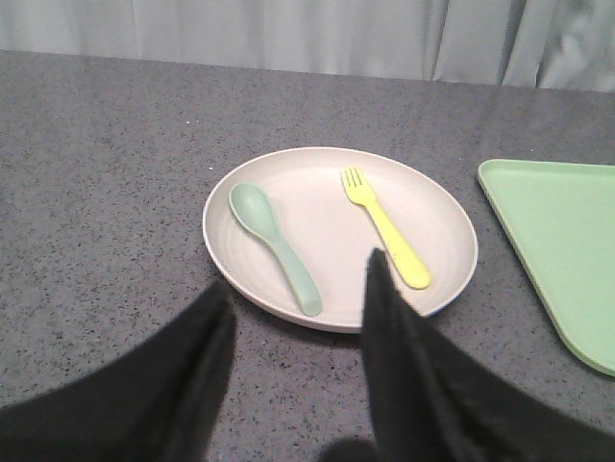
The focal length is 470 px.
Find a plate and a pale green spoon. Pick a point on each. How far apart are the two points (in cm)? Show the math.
Plate: pixel (330, 231), depth ≈ 42.0 cm
Pale green spoon: pixel (251, 206), depth ≈ 41.1 cm
Offset across the image ≈ 7.3 cm
Depth offset = 42.0 - 41.1 = 0.9 cm
Total distance = √(offset across the image² + depth offset²) = √(7.3² + 0.9²) = 7.4 cm
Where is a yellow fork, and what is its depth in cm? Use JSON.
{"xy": [413, 271], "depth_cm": 37.5}
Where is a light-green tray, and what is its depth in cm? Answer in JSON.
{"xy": [553, 207], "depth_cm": 47.1}
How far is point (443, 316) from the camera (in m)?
0.355
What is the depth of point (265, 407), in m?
0.285
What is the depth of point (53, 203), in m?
0.421
